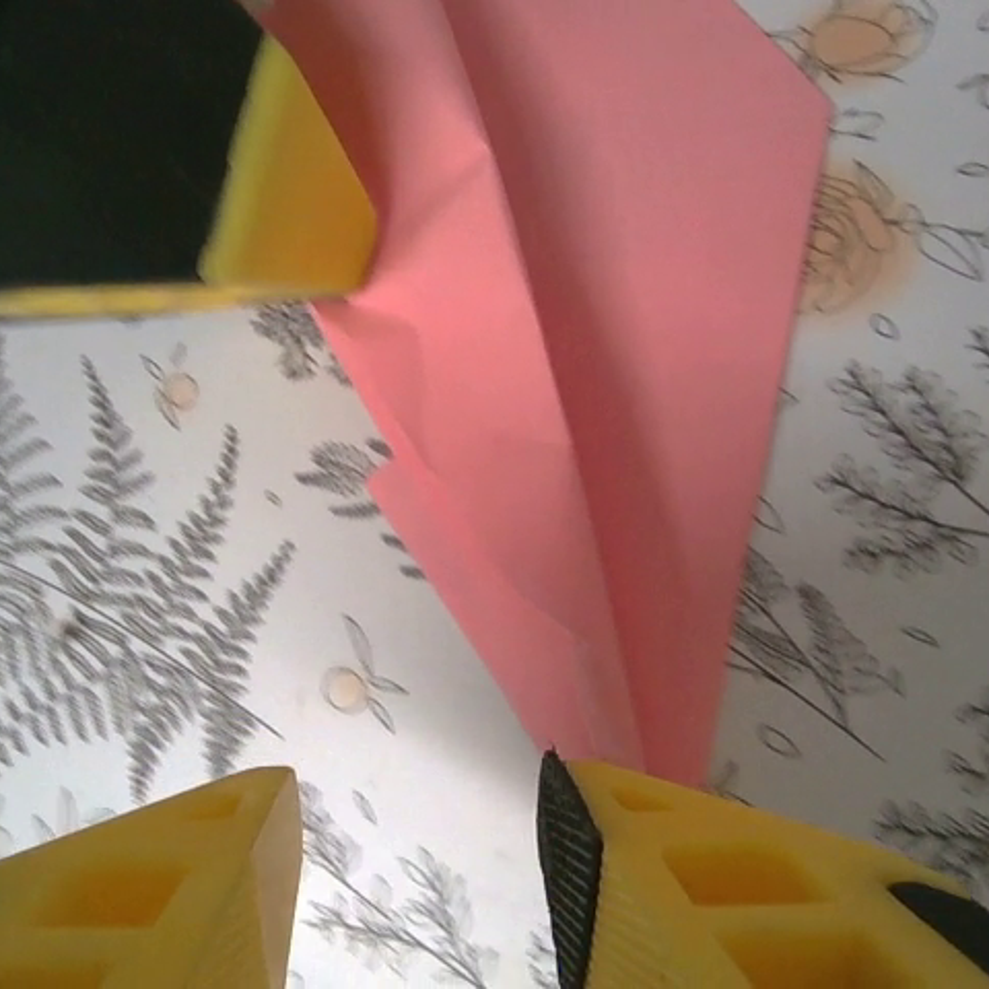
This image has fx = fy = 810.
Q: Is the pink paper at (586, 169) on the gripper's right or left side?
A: Right.
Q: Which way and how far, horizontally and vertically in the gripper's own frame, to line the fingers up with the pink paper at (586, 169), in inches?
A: Right by 1.2 inches, up by 2.5 inches.
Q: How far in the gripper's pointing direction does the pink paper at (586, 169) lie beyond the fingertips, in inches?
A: ~3.6 inches.
